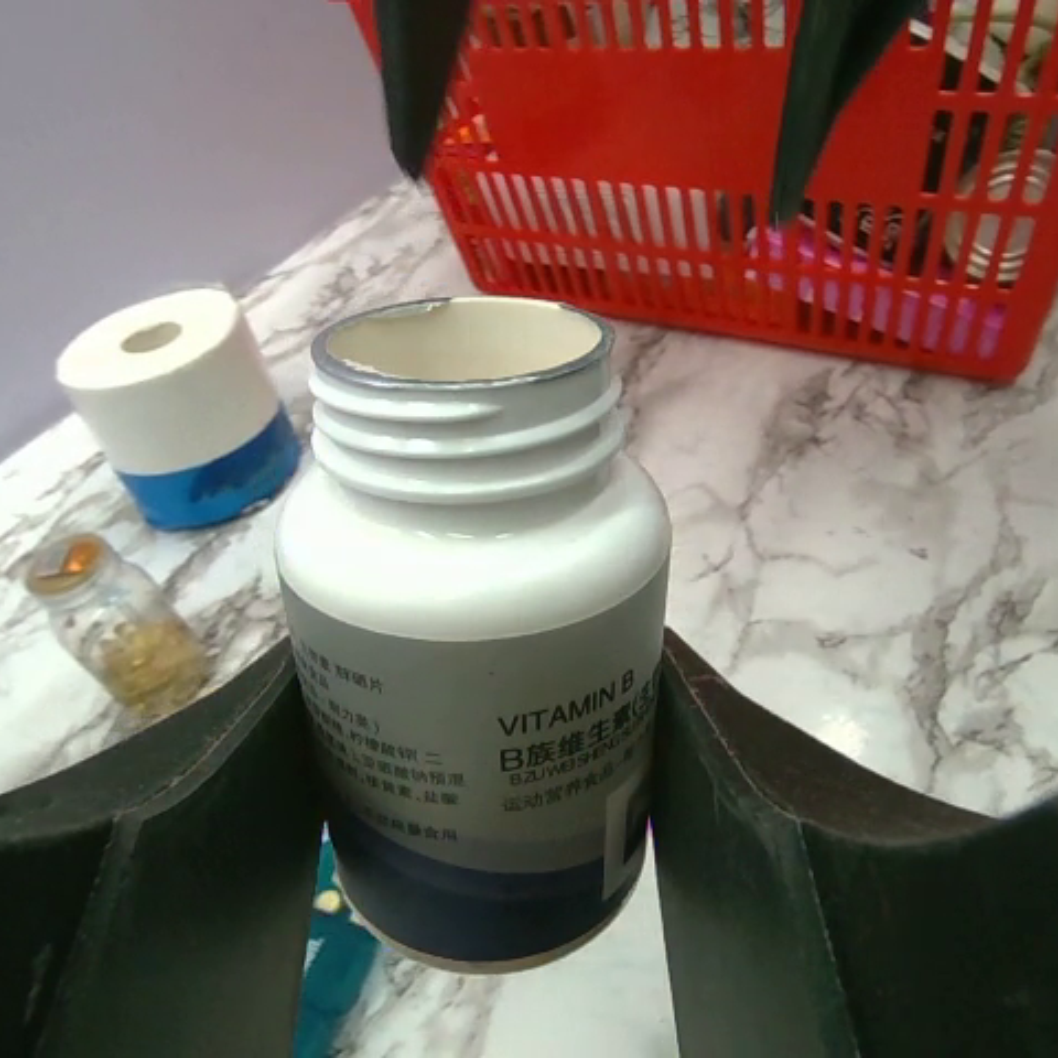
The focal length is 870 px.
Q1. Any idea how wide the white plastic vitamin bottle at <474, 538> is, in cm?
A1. 4.4 cm

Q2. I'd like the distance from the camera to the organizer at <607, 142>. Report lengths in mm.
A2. 485 mm

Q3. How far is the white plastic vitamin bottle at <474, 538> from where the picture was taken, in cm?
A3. 9.2 cm

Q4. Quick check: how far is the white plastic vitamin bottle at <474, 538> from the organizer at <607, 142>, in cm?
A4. 45.6 cm

